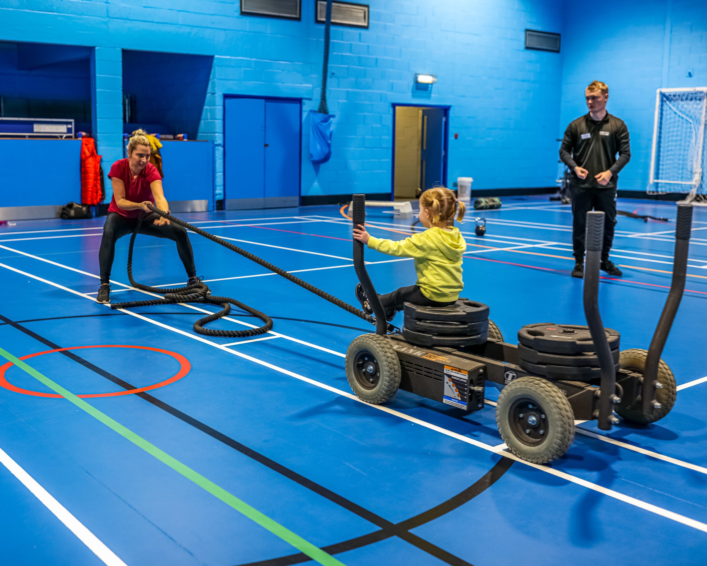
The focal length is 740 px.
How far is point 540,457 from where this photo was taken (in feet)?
10.8

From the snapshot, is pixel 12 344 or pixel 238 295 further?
pixel 238 295

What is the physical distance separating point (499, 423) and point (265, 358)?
77.6 inches

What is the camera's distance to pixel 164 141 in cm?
1522

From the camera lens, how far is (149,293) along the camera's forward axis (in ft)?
23.3

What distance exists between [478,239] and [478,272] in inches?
135

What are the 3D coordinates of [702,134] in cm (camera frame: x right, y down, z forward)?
(916, -389, 1941)

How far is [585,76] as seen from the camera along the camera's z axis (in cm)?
2222

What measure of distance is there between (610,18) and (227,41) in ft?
39.0

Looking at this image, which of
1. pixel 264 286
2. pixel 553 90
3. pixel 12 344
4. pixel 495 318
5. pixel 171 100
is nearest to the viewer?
pixel 12 344

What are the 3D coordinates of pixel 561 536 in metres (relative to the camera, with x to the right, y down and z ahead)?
(0.76, 0.93, 2.70)

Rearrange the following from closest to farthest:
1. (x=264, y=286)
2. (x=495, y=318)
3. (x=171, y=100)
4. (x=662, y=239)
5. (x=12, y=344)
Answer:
1. (x=12, y=344)
2. (x=495, y=318)
3. (x=264, y=286)
4. (x=662, y=239)
5. (x=171, y=100)

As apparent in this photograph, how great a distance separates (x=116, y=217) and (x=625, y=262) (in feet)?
21.0

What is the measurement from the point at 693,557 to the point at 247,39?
15.4 m

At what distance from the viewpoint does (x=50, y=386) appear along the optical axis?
4.28 meters

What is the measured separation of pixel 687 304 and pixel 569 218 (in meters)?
8.91

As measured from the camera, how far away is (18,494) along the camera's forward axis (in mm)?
2959

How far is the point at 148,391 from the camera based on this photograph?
426 centimetres

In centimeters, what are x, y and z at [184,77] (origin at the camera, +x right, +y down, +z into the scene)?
(-378, -460, 1653)

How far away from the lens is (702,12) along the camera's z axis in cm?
1942

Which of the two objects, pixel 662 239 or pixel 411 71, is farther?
pixel 411 71

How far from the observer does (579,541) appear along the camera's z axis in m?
2.66

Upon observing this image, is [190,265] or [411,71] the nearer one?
[190,265]
